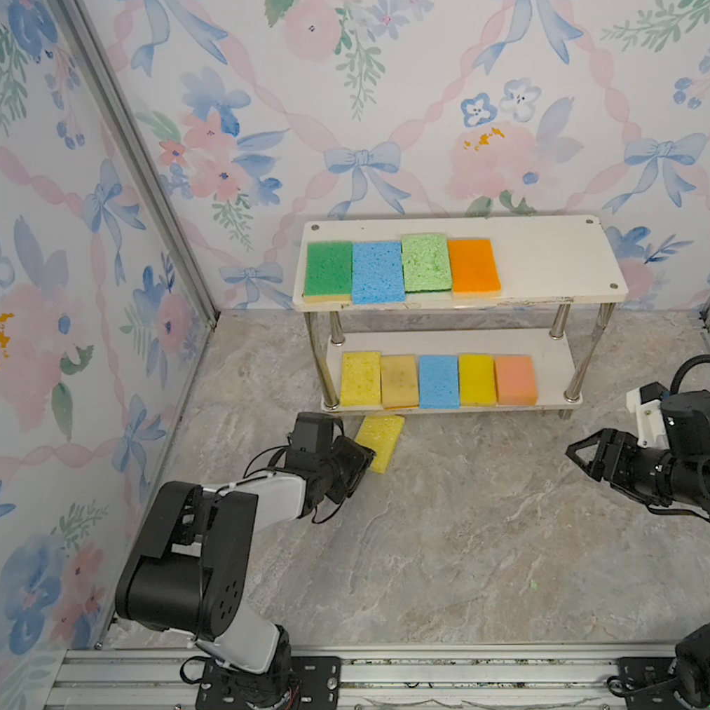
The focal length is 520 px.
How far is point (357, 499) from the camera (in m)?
0.944
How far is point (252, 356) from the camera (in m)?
1.155
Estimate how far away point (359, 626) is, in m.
0.811
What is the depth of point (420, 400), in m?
0.978
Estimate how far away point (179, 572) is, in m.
0.465
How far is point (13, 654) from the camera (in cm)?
68.2
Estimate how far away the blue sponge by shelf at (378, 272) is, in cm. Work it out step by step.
Endpoints: (353, 273), (404, 270)
True size ≈ 7.7 cm
Size in pixels = √((404 − 353)² + (273 − 270)²) = 51 px
Depth = focal length × true size ÷ size in pixels = 520 × 7.7 ÷ 51 = 78.5 cm
